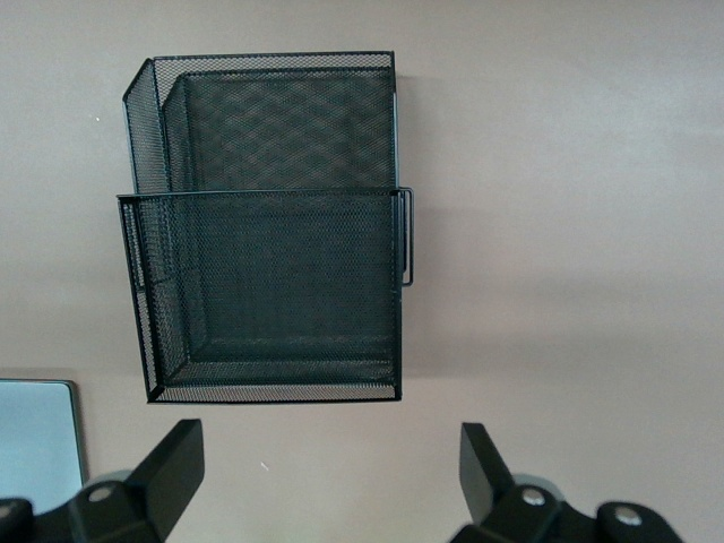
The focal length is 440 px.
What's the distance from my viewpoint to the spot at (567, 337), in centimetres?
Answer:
55.5 cm
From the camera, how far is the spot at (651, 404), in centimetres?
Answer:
57.1 cm
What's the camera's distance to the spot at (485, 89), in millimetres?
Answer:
497 mm
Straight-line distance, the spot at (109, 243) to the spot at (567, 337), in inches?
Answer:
23.2 in
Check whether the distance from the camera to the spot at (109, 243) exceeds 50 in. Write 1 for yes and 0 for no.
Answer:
0
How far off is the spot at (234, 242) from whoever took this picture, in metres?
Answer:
0.531 m
